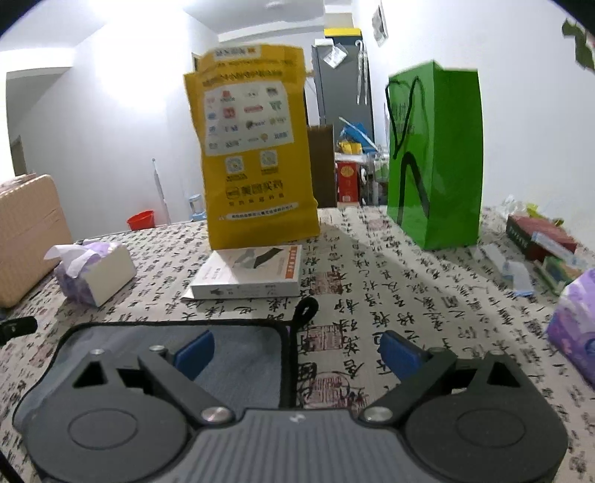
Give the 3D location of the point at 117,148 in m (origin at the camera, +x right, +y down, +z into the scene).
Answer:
(-1.971, -1.298, 2.322)

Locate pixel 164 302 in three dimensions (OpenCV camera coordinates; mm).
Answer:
(-178, 46, 333)

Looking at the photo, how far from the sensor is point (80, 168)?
2388 millimetres

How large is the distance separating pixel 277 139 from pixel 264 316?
9.10 inches

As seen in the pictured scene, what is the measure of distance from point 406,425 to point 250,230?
0.387 metres

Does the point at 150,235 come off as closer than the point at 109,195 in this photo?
Yes

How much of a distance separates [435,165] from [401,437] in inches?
14.10

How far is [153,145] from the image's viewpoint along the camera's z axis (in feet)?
7.723

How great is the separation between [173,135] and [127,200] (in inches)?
35.74

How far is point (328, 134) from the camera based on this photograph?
101.0 centimetres

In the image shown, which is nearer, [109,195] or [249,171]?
[249,171]

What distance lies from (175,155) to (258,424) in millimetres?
2980

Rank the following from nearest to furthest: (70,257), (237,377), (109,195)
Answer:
(237,377), (70,257), (109,195)

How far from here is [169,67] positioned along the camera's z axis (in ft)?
6.886

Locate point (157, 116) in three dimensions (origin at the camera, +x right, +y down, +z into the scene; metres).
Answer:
(-1.417, -1.523, 2.204)

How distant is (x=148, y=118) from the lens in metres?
2.203

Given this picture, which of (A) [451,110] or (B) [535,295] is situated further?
(A) [451,110]

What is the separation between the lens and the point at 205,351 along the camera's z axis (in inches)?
4.65

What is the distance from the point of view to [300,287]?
1.096 feet

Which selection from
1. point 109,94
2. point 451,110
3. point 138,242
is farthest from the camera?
point 109,94

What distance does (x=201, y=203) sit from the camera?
2.910m

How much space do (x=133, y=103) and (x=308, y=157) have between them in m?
2.884

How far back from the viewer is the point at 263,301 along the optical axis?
31.6 centimetres
